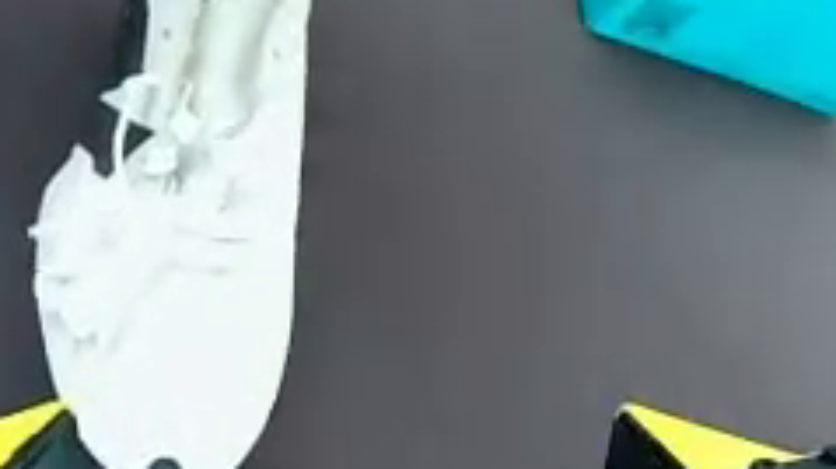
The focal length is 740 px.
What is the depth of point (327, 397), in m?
0.340
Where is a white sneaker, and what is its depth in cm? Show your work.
Position in the image: (169, 218)
Endpoints: (80, 147), (300, 160)
Size in the image = √((300 − 80)² + (160 − 147)²) = 220 px
Actual size ≈ 9.0 cm
Depth = focal length × actual size / size in the image = 740 × 9.0 / 220 = 30.3 cm
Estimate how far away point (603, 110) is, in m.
0.479
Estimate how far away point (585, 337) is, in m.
0.398
